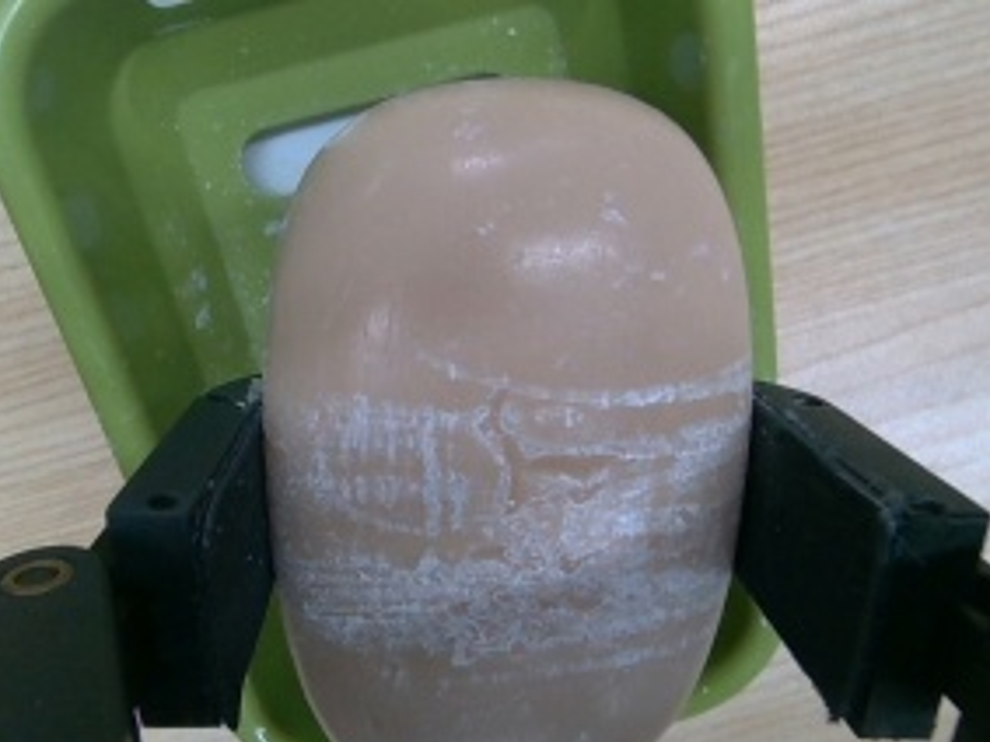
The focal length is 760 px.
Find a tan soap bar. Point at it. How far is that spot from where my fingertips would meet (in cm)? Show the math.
Where the fingertips would meet: at (491, 470), depth ≈ 11.4 cm
Tan soap bar: at (505, 418), depth ≈ 6.7 cm
Ahead = object depth - fingertip depth = 6.7 - 11.4 = -4.7 cm
Right of the fingertips ≈ -0.3 cm
Down from the fingertips ≈ -0.8 cm
Total distance = √(ahead² + right² + down²) = √((-4.7)² + (-0.3)² + (-0.8)²) = 4.8 cm
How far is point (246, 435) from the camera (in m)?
0.079
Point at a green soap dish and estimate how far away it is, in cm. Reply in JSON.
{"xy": [131, 92], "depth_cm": 10.9}
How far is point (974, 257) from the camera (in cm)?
13.4
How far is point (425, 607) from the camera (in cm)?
7.4
